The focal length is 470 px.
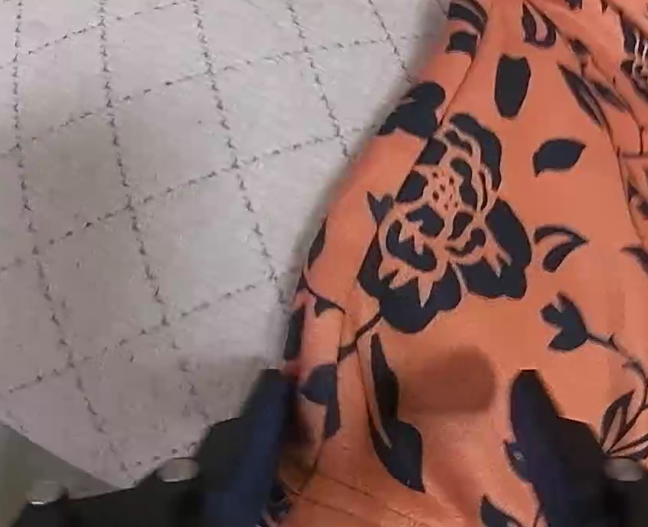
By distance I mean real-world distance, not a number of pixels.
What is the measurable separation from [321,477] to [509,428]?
0.05 metres

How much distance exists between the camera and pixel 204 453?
8.2 centimetres

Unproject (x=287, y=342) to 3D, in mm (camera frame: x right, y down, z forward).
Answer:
(-10, 21, 123)

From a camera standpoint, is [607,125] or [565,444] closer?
[565,444]

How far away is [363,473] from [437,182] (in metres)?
0.08

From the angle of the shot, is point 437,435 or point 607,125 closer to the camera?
point 437,435

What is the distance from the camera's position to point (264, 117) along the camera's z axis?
139 mm

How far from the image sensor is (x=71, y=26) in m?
0.13

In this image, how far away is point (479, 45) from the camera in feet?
0.47

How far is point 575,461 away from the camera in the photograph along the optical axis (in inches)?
2.88

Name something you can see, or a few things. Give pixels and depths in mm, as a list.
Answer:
- quilted bed [94, 56]: 130 mm

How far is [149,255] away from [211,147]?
0.04 meters

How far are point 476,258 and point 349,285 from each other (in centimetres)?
3.9

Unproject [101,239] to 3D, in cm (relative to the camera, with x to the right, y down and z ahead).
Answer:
(-6.1, -0.6, 11.9)

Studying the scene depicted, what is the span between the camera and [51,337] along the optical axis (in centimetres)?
10.9

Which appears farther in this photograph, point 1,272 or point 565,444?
point 1,272

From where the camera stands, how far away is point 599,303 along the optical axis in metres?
0.14

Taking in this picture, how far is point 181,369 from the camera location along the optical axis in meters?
0.12
